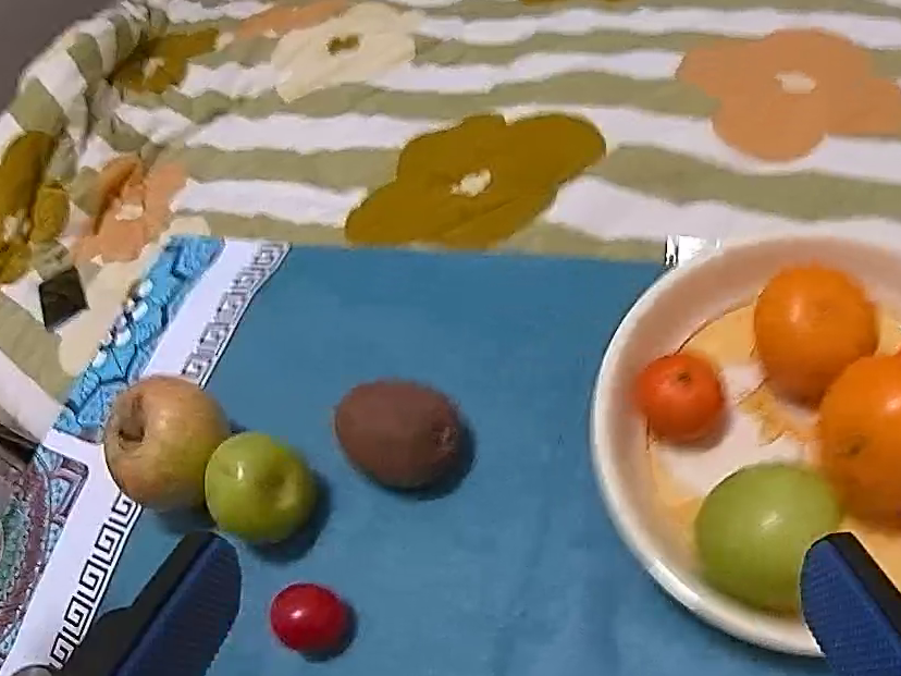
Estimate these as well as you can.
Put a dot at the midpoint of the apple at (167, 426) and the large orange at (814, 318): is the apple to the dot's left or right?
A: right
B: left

B

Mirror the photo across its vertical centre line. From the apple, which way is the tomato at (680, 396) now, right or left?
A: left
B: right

A

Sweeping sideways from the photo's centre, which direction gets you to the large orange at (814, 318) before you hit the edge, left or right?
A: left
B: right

B

